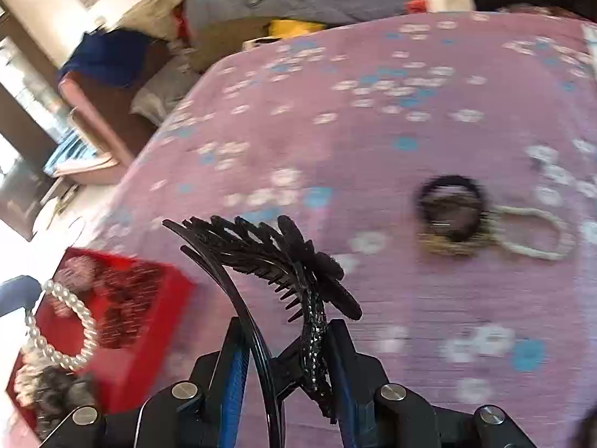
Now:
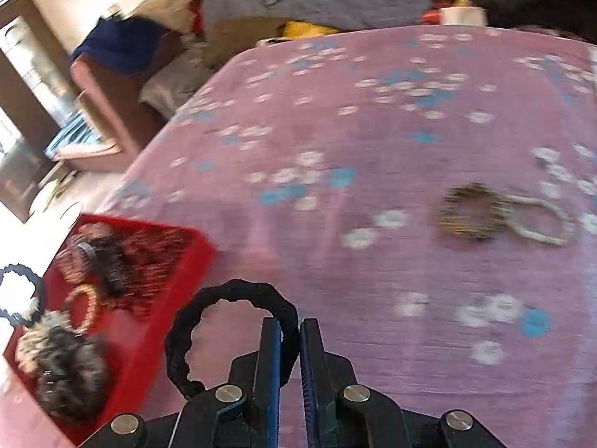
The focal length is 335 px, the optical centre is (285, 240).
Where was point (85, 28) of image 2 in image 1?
[71, 43]
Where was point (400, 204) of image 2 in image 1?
[381, 223]
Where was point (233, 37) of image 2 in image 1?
[220, 40]
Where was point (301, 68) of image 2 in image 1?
[279, 73]
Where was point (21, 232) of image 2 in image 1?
[27, 250]
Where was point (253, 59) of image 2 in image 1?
[232, 66]
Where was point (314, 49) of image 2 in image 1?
[292, 51]
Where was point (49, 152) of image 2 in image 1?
[48, 169]
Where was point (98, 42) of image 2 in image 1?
[85, 57]
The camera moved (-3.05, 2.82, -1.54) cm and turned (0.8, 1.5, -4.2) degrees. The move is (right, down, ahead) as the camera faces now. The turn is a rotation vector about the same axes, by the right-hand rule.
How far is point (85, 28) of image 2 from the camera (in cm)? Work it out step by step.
Same point in image 1: (71, 43)
Lens distortion: too large to triangulate
Estimated depth ≈ 236.6 cm
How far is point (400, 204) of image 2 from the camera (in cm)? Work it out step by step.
Same point in image 1: (381, 223)
Lens distortion: too large to triangulate
Estimated depth ≈ 28.3 cm
